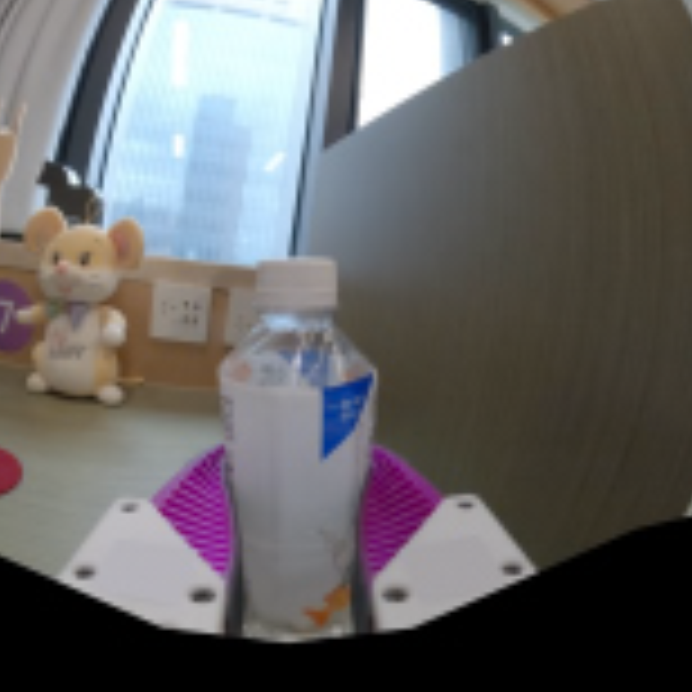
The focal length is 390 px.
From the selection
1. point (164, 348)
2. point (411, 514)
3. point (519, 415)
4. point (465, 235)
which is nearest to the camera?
point (411, 514)

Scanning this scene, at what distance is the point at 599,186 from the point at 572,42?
0.309 feet

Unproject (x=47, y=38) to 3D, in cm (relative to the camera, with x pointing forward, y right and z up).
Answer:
(53.5, -75.2, 77.4)

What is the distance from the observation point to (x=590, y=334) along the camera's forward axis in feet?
0.590

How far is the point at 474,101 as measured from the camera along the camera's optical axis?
0.808 feet

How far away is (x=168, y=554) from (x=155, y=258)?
540mm

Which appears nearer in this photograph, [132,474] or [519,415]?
[519,415]

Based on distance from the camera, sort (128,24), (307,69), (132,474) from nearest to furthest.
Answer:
1. (132,474)
2. (128,24)
3. (307,69)

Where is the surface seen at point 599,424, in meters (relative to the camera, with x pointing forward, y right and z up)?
(0.170, 0.135, -0.046)

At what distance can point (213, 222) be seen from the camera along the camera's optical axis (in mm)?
1170

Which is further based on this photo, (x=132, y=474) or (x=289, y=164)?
(x=289, y=164)

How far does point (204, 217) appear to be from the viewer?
3.780 ft

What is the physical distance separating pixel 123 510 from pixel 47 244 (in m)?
0.497

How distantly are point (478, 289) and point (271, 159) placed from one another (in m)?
1.155

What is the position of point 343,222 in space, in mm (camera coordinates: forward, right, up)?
(480, -1, 155)

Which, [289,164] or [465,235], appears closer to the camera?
[465,235]

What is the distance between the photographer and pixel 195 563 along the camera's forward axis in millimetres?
77

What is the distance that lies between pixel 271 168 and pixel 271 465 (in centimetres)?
128.7

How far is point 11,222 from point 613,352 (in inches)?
42.57

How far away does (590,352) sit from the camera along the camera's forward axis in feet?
0.590

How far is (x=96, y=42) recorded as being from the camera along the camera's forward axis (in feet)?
2.350

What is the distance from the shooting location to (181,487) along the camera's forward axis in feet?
0.356

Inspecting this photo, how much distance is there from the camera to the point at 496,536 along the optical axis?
0.290 feet
